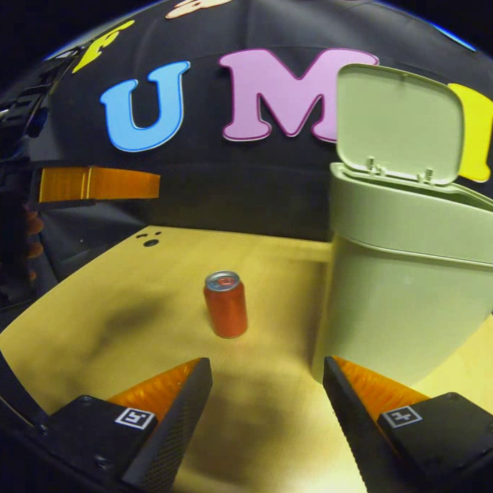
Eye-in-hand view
The camera is separated from the lid @ (413, 119) by 7.6 inches.
The can measures 2.3 inches across.
Of the garbage bin and the can, the shallower in depth is the garbage bin.
